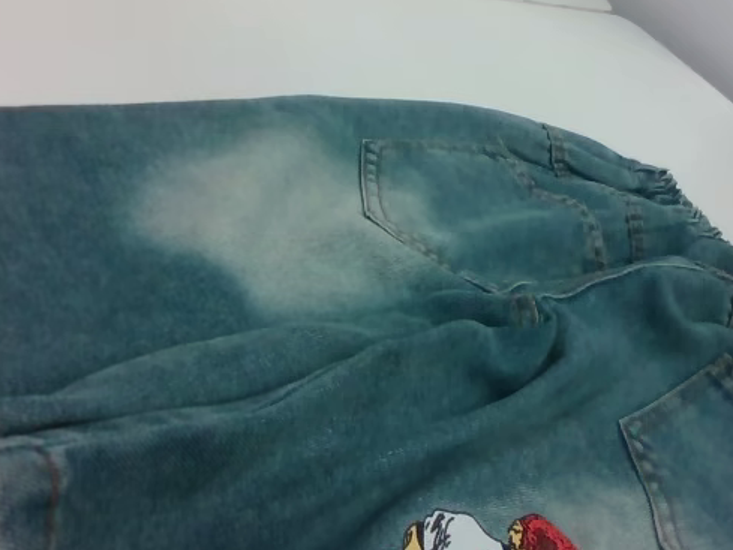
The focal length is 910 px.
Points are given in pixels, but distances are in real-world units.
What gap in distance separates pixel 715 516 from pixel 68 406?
263 mm

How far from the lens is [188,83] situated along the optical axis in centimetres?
41.9

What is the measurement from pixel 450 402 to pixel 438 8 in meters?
0.432

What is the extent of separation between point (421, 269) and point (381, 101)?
125 mm

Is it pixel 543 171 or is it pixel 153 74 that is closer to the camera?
pixel 153 74

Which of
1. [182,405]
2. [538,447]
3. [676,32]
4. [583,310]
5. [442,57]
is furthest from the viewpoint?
[676,32]

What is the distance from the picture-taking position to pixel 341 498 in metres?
0.258

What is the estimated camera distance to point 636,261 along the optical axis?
0.487 metres

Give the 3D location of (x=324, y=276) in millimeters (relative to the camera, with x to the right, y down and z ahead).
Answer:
(-16, 1, 352)

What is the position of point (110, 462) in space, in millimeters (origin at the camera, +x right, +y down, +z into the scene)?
(-58, 42, 205)

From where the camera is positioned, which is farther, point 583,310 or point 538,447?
point 583,310

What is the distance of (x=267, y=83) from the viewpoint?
1.496 feet

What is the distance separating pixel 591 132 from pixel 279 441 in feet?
1.445

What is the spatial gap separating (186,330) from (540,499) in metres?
0.132

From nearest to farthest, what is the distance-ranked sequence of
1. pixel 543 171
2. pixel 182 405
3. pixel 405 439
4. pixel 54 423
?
pixel 54 423, pixel 182 405, pixel 405 439, pixel 543 171

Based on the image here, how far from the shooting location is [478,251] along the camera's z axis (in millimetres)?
417

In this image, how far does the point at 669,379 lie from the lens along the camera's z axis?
41.2 centimetres

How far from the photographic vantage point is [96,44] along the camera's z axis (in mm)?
406

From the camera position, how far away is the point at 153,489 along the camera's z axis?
0.217 metres

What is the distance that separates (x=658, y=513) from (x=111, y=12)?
1.062 feet

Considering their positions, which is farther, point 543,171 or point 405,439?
point 543,171

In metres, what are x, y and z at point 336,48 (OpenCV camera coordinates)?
(-0.017, -0.129, 0.529)

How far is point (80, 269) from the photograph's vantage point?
294 mm
